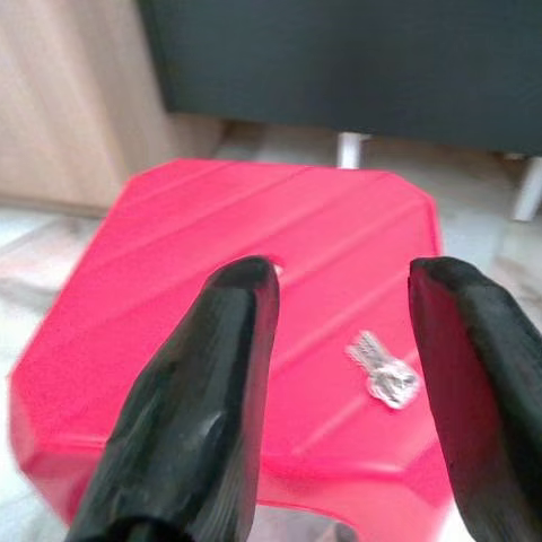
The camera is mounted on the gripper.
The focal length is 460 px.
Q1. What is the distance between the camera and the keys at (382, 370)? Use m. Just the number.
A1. 0.234

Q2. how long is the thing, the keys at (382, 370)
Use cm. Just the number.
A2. 4.2

